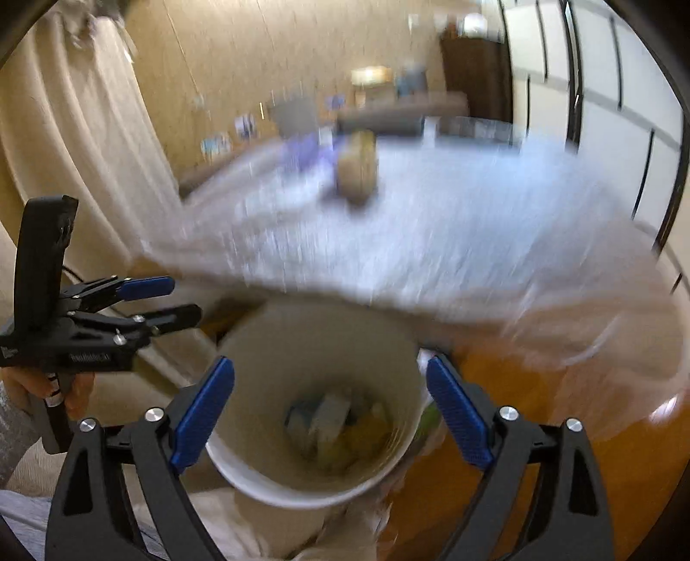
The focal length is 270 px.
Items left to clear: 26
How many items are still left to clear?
26 items
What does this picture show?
A gripper with blue pads is held over a white bin beside a table covered in clear plastic, with a second hand-held gripper at the left and a beige curtain behind it.
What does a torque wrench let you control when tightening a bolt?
How much turning force is applied
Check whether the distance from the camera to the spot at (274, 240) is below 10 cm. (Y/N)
N.
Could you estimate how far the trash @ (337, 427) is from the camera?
37.4 cm.
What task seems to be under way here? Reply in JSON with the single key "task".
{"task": "clearing items off a table into a bin"}
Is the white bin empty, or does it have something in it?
It has some things in it
